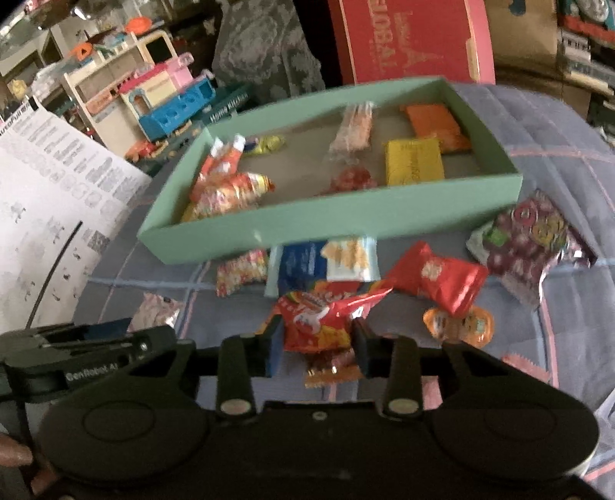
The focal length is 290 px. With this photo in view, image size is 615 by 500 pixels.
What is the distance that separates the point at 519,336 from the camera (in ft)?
0.54

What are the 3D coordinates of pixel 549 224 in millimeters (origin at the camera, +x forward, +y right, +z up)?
(171, 183, 24)

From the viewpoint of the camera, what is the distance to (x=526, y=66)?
42.2cm

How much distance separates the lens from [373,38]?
47.0 cm

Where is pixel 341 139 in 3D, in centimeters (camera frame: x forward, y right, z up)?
(31.4, 2.7, 13.3)

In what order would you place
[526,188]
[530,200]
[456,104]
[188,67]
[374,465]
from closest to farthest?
[374,465] < [530,200] < [526,188] < [456,104] < [188,67]

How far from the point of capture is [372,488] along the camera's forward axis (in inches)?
1.34

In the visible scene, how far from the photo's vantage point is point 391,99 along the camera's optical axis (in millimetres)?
357

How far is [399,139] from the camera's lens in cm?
33.4

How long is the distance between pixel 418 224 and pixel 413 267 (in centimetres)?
4.3

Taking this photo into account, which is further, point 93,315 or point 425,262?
point 93,315

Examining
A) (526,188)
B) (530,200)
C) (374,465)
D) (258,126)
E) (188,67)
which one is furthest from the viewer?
(188,67)

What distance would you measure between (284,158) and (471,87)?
36.5cm

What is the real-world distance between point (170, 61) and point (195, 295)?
93.8cm

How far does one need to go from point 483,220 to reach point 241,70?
1065 millimetres

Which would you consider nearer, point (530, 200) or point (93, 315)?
point (530, 200)

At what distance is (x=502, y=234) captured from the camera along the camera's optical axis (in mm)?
196

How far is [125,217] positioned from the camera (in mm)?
527

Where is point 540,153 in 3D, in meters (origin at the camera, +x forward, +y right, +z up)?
(0.259, 0.276, 0.126)

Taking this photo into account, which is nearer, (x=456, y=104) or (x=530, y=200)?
(x=530, y=200)

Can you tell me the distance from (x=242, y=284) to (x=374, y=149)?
0.730ft

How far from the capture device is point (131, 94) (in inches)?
25.42

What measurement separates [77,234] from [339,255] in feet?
1.79
